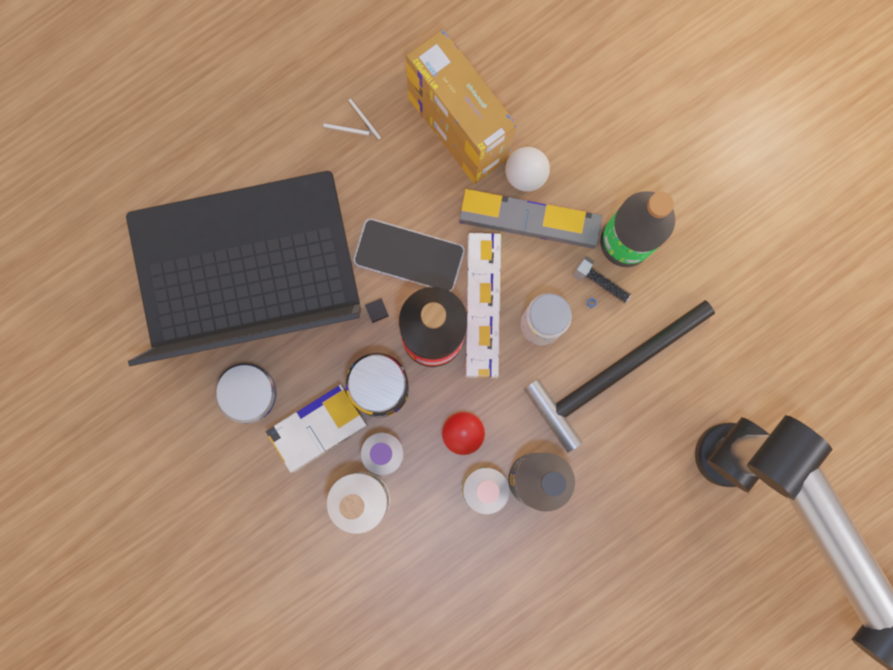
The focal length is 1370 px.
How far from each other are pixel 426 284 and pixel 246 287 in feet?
0.842

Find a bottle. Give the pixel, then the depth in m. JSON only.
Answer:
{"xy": [542, 481], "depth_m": 1.658}

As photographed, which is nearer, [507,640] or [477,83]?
[477,83]

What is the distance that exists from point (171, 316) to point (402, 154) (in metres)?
0.407

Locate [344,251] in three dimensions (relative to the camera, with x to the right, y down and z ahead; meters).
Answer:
(-0.147, -0.119, 1.970)

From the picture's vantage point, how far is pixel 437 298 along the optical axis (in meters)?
1.708

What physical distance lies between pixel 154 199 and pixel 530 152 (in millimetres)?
546

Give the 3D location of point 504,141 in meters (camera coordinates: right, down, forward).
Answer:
(0.078, -0.259, 1.833)

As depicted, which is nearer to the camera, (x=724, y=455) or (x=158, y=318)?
(x=724, y=455)

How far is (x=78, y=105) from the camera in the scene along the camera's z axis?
199.6 centimetres

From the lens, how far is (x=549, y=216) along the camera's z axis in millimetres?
1958

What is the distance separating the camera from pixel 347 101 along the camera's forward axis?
199.7 centimetres

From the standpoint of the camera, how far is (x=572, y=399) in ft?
6.377

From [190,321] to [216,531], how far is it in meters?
0.301

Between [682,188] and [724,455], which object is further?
[682,188]

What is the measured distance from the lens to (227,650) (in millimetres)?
1931

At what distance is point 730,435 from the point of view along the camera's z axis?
6.041ft

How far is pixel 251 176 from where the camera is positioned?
6.530 feet
